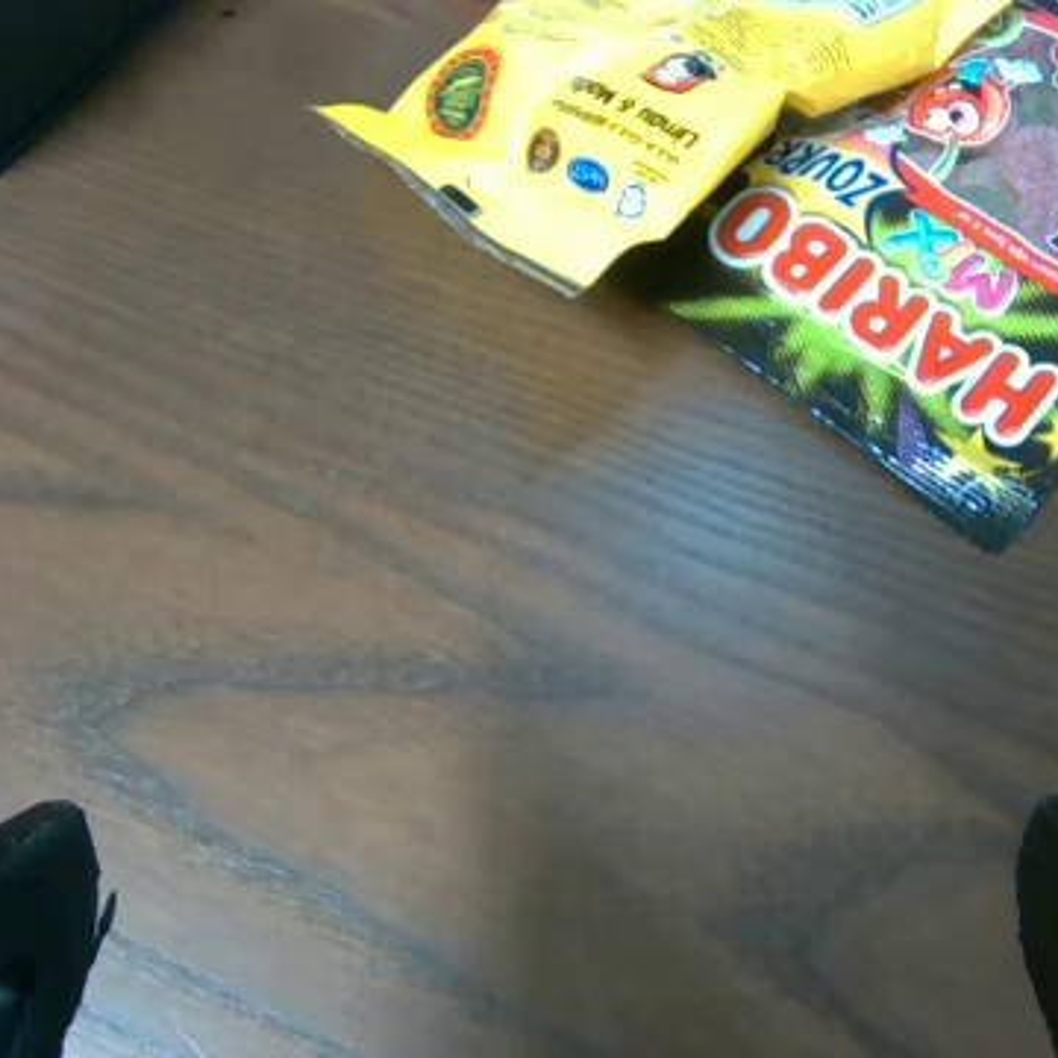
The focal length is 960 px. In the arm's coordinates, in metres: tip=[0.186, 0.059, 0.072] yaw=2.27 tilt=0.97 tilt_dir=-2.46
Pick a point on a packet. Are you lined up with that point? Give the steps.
Packet: at (583, 119)
Spot straight below the gripper: (536, 969)
Gap right in the picture ≈ 0.009 m
Gap up in the picture ≈ 0.175 m
Picture right, in the arm's axes = (cos(yaw), sin(yaw)) = (cos(2.27), sin(2.27)) = (-0.644, 0.765)
Picture up, in the arm's axes = (-sin(yaw), cos(yaw)) = (-0.765, -0.644)
Move = gap right × picture right + gap up × picture up = 0.009 × (-0.644, 0.765) + 0.175 × (-0.765, -0.644) = (-0.140, -0.106) m
Target = tip + move = (0.186, 0.059) + (-0.140, -0.106) = (0.046, -0.047) m
Length of the move = √((-0.140)² + (-0.106)²) = 0.176 m
Lined up (within 0.02 m)? 0.176 ≥ 0.02, so no
